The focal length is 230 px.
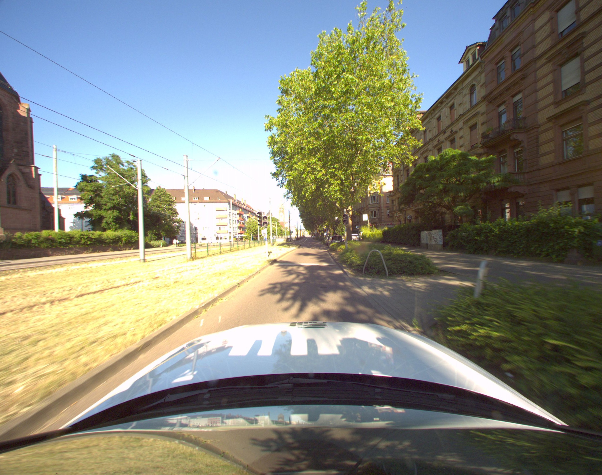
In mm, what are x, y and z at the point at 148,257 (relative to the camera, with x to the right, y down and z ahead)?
(-13297, 1801, 19163)

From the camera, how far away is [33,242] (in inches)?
960

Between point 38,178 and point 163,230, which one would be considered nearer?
point 38,178

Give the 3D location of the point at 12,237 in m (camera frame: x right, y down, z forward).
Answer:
(-29.98, 0.09, 23.04)

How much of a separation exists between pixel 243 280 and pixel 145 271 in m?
6.17

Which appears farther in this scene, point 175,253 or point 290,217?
point 290,217

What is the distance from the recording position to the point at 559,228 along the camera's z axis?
857 centimetres

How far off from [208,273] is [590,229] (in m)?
14.4

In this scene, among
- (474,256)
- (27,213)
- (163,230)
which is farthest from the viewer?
(163,230)

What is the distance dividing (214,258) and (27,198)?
109 feet

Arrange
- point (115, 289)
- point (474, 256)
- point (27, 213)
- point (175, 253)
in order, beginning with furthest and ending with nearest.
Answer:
point (27, 213)
point (175, 253)
point (474, 256)
point (115, 289)

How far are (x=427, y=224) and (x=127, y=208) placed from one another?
56.1m

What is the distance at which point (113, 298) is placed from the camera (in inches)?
228

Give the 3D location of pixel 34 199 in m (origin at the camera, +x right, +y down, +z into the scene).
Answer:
(-35.67, -4.73, 29.68)

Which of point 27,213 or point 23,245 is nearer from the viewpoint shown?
point 23,245

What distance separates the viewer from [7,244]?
2233cm

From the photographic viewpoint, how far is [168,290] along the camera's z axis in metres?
6.16

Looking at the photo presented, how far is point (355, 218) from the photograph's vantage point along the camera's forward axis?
246 feet

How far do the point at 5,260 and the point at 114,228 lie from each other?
2321 cm

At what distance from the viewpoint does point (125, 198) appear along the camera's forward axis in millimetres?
40041

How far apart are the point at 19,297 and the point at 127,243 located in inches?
1478

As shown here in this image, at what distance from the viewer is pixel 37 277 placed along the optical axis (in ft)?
31.6

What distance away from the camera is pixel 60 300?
229 inches
